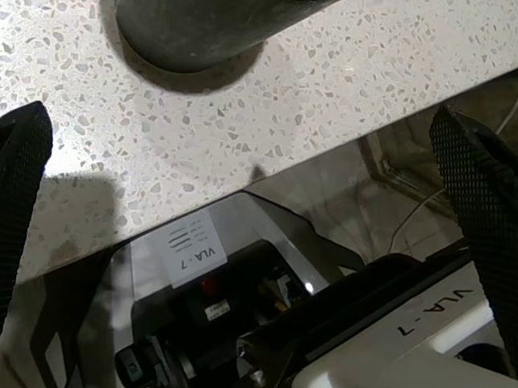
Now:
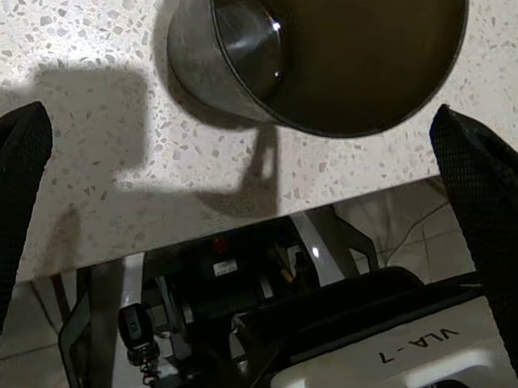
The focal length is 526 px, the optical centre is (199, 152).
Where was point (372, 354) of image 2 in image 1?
[390, 330]
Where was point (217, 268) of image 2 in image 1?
[209, 312]
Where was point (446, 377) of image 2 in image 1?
[470, 338]
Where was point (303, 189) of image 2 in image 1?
[284, 145]
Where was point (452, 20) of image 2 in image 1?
out of view
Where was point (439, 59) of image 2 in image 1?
out of view
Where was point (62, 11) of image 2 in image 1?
out of view
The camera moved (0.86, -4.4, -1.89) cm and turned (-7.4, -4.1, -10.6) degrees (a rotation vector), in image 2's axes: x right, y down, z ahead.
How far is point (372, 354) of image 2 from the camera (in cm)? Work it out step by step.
In image 1: (390, 330)
Lens distortion: small
With the camera's turn undone = (390, 330) rotated by (7.4, 4.1, 10.6) degrees = (395, 296)
Shift in y = 296 - 354 = -58 px
Pixels from centre = 296 - 152 = 144 px
Depth = (focal length × move down - pixels from centre × move ahead) / shift = (526 × (-4.4) - 144 × (-1.89)) / (-58) = (-2314.4 - (-272.16)) / (-58) = -2042.24 / (-58) = 35.2 cm
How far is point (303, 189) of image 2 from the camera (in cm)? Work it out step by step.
In image 1: (284, 145)
Lens distortion: small
With the camera's turn undone = (284, 145) rotated by (7.4, 4.1, 10.6) degrees = (330, 96)
Shift in y = 96 - 189 = -93 px
Pixels from centre = 96 - 152 = -56 px
Depth = (focal length × move down - pixels from centre × move ahead) / shift = (526 × (-4.4) - (-56) × (-1.89)) / (-93) = (-2314.4 - 105.84) / (-93) = -2420.24 / (-93) = 26.0 cm
